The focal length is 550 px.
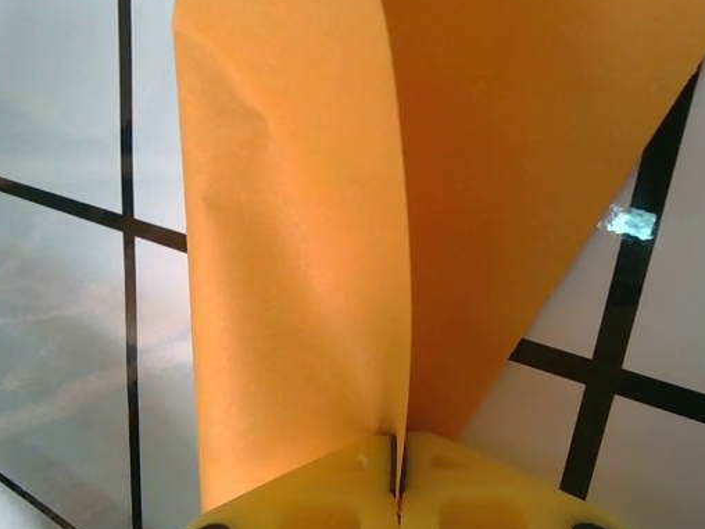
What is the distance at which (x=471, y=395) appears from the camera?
83 millimetres

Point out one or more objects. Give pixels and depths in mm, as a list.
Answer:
- folded orange paper [346,204]: 84 mm
- white grid table [40,78]: 129 mm

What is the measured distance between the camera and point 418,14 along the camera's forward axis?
0.071 m

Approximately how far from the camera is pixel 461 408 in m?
0.085

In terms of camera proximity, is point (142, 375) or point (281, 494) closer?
point (281, 494)

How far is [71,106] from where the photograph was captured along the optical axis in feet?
0.409

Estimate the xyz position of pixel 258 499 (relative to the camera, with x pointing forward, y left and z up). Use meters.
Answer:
(0.070, 0.012, -0.030)

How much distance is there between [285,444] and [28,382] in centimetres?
10.3

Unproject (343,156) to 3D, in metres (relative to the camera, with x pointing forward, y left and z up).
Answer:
(0.082, 0.001, 0.016)

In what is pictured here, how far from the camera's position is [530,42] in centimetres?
6.6

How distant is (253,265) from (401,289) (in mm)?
27

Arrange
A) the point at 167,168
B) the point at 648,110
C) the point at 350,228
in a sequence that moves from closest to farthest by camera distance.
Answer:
the point at 648,110 < the point at 350,228 < the point at 167,168

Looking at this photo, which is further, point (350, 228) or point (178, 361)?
point (178, 361)

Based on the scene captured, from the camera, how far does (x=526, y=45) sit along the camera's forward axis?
0.066 meters

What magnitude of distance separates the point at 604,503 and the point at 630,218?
0.137 feet

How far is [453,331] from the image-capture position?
0.081 meters

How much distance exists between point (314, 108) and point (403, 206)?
0.020 metres

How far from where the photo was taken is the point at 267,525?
0.065 meters
